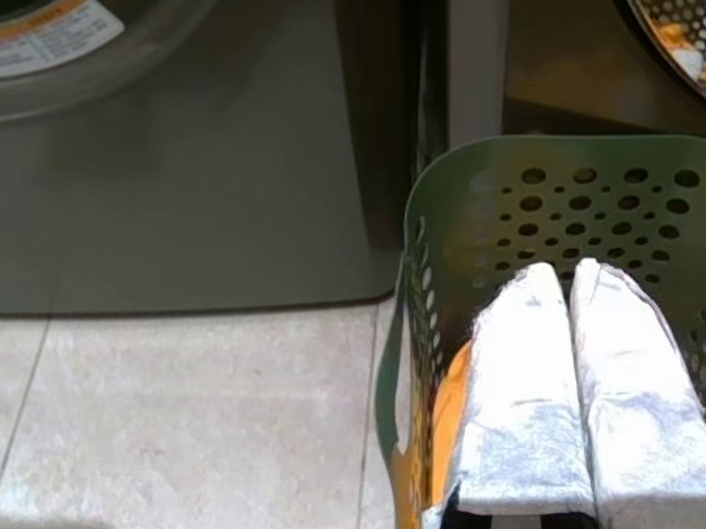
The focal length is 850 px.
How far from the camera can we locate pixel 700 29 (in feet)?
1.693

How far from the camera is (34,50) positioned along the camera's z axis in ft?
2.192

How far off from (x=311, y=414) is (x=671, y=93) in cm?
46.6

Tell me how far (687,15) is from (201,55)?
334 millimetres

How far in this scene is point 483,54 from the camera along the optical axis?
1.963 ft

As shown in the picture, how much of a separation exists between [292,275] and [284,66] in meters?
0.262

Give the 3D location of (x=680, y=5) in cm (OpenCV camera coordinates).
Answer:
(20.1, -16.1, 50.6)

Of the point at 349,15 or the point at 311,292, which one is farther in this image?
the point at 311,292

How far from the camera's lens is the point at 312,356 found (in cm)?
88.3

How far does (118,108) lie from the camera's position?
2.202 feet

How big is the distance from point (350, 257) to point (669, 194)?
0.320 meters

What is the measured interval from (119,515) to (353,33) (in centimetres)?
48.5

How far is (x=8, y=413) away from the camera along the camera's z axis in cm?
87.5

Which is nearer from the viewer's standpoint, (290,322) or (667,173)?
(667,173)

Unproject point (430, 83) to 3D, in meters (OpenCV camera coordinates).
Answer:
(0.061, -0.140, 0.665)

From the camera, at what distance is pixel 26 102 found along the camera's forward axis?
0.678 m

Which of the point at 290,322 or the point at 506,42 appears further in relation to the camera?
the point at 290,322

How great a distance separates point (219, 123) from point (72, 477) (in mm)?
376

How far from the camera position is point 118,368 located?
0.895 meters

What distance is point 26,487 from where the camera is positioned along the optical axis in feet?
2.719

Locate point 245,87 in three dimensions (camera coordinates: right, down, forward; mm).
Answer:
(-77, -130, 655)
